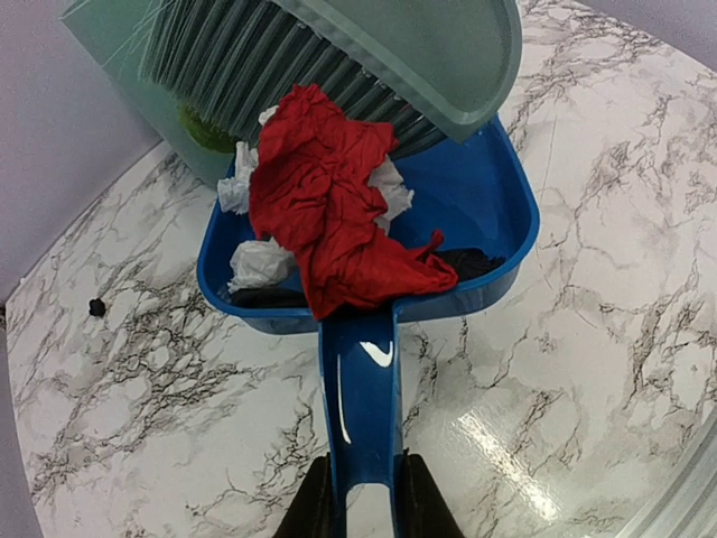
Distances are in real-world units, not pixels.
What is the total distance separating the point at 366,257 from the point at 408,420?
20.1cm

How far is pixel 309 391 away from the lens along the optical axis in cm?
28.4

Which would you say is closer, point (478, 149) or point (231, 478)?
point (478, 149)

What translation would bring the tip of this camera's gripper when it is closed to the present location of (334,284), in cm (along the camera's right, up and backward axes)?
(-0.8, 5.1, 0.2)

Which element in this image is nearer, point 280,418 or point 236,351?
point 280,418

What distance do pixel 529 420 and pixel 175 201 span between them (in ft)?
1.46

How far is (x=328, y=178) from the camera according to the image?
9.3cm

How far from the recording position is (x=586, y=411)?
0.751 feet

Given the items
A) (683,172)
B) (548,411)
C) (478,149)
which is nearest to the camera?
(478,149)

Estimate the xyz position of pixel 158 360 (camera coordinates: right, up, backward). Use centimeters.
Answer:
(-20.4, -8.2, -32.9)

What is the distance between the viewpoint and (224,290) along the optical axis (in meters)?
0.12

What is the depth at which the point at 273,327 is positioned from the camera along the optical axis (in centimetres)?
10.9

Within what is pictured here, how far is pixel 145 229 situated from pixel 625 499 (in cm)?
55.9

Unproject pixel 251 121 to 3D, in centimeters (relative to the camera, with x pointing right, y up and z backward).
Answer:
(-4.5, 6.1, -13.6)

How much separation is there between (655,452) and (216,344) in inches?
14.73

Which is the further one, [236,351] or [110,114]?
[110,114]

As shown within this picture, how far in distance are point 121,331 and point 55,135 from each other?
33.5 centimetres

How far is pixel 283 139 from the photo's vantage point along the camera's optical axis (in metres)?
0.09

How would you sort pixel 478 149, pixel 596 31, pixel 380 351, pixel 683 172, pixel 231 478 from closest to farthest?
1. pixel 380 351
2. pixel 478 149
3. pixel 231 478
4. pixel 683 172
5. pixel 596 31

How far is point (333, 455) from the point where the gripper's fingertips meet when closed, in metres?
0.02

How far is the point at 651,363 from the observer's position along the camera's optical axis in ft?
0.75

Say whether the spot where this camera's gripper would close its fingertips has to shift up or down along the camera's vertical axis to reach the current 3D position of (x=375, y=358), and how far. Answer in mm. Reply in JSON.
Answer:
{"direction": "up", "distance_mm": 32}

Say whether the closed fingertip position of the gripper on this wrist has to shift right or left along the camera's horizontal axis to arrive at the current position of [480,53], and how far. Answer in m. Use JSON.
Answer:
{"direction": "right", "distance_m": 0.035}

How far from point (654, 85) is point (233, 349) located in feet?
1.93

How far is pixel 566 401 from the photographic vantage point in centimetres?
23.6

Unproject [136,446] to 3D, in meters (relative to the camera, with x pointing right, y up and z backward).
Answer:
(-0.220, -0.163, -0.292)

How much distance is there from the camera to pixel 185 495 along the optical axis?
262mm
